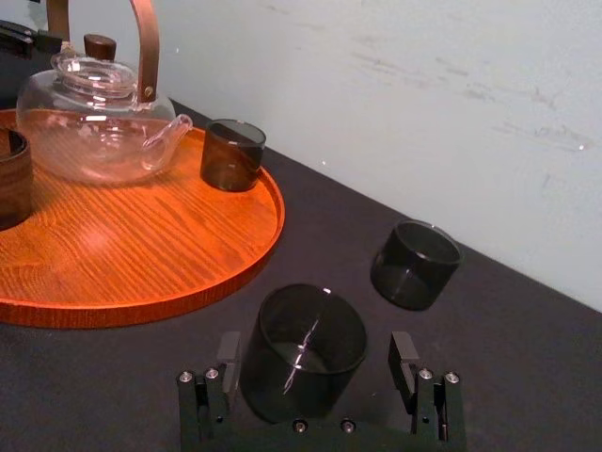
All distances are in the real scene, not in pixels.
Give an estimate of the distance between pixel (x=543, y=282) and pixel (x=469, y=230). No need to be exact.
Around 11 centimetres.
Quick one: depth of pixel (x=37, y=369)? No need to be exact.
Around 21 centimetres.
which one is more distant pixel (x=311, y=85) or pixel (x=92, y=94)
Pixel (x=311, y=85).
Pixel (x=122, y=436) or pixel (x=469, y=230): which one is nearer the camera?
Pixel (x=122, y=436).
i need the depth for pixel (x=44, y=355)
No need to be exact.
Around 21 centimetres.
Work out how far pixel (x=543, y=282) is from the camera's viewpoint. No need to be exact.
Around 47 centimetres.
